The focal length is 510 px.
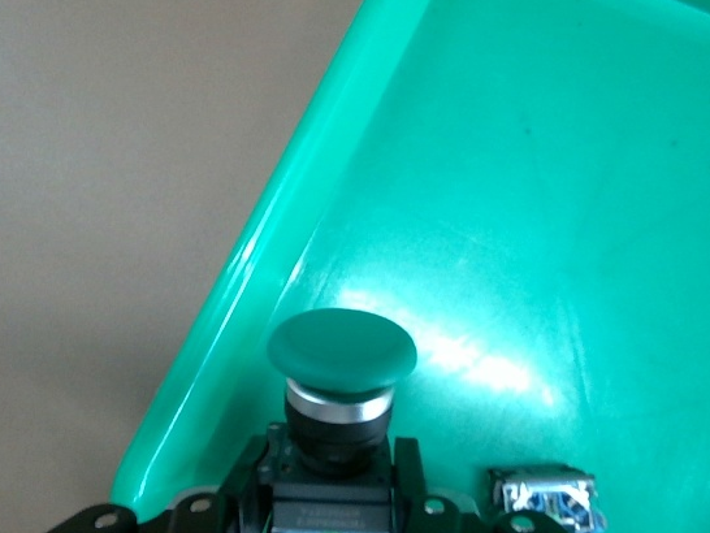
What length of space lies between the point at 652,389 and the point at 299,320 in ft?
0.503

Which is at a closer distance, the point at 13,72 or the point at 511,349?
the point at 511,349

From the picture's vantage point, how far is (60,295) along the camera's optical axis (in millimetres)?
221

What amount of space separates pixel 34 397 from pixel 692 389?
0.909 ft

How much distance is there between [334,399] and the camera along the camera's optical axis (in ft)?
0.430

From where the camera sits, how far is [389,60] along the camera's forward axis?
9.04 inches

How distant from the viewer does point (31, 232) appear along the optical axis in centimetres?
22.7

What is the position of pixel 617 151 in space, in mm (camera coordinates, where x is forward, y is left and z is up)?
(224, -118, 52)

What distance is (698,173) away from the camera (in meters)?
0.220

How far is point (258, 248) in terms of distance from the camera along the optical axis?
0.652ft

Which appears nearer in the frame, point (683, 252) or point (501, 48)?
point (683, 252)

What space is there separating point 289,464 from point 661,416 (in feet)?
0.518

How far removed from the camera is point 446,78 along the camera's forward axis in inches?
9.20

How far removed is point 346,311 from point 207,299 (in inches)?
2.53

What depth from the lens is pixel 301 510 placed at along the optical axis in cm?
13.6

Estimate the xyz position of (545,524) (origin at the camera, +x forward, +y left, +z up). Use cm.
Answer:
(10.5, -4.1, -5.6)

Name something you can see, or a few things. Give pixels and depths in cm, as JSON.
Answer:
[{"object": "green button", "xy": [341, 349], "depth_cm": 13.9}]

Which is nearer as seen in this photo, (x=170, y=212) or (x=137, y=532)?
(x=137, y=532)
